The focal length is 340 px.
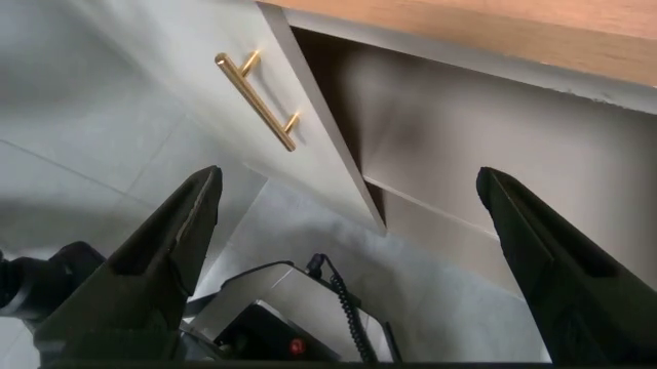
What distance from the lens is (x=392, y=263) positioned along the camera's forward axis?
0.833 meters

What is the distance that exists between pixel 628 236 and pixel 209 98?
0.554m

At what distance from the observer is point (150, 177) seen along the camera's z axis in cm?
64.3

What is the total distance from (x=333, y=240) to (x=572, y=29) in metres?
0.809

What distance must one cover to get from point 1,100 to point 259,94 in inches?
14.52

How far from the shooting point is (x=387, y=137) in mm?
541

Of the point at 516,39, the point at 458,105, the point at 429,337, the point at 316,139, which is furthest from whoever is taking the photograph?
the point at 429,337

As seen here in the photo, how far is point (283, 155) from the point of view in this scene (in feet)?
1.758

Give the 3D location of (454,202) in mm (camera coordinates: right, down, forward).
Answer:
(175, 26, 471)

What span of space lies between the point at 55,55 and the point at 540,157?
0.667m

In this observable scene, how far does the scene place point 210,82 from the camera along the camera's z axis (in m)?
0.408

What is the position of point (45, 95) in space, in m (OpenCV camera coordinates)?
(-0.397, -0.123, 0.464)

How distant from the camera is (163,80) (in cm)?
54.7

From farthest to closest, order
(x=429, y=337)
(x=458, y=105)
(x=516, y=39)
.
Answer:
(x=429, y=337) > (x=458, y=105) > (x=516, y=39)

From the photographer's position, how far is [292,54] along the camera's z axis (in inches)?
9.86

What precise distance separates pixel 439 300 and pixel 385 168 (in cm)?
40.8

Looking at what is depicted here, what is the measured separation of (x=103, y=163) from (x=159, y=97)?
5.77 inches

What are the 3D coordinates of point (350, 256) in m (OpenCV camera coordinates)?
(0.056, 0.192, 0.881)

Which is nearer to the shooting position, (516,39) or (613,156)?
(516,39)

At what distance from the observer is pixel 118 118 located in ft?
1.807

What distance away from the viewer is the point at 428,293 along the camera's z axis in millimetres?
776

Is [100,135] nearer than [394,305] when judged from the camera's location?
Yes

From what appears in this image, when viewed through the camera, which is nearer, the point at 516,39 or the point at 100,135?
the point at 516,39
